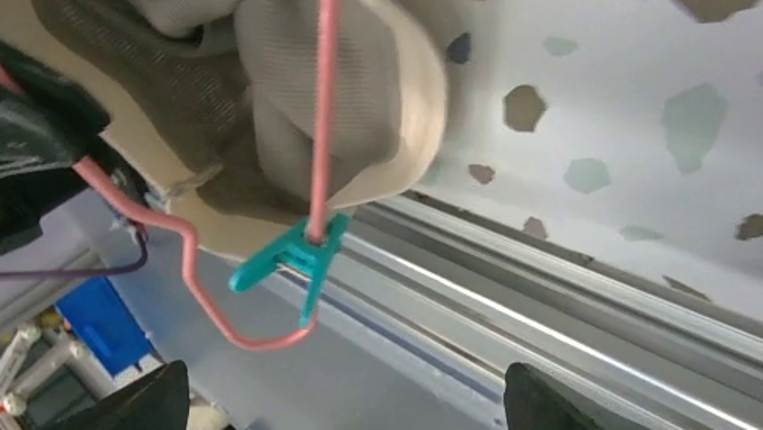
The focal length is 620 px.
Work out how far left or right the clip at (x=293, y=250) is from the claw. [inches]
=> left 0.7
After going 1.2 inches forward, am I still short of the clip at (x=293, y=250)?
=> Yes
